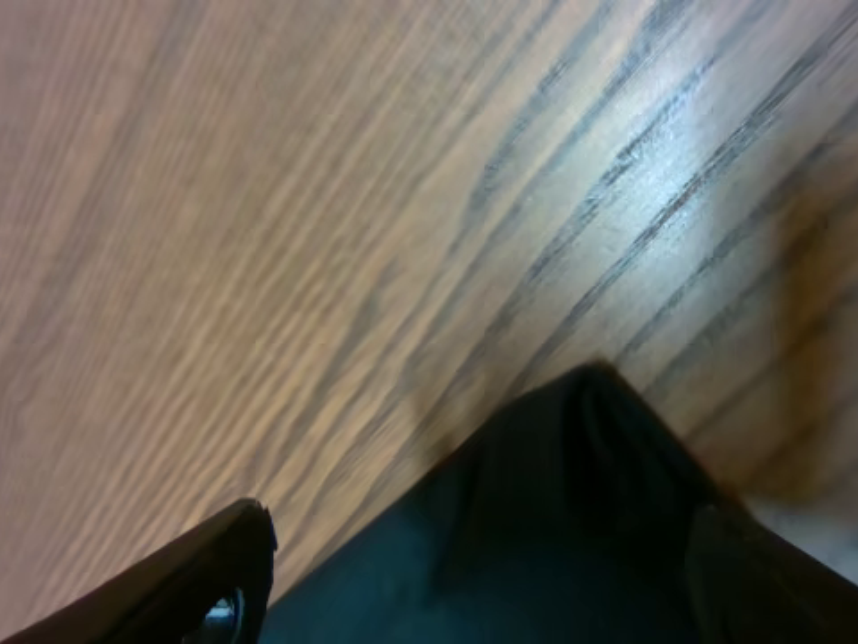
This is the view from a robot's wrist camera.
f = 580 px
Estimate the distance between the fingertips and the black fabric located at (x=526, y=551). Measure in centimetres. Digits only.
3.7
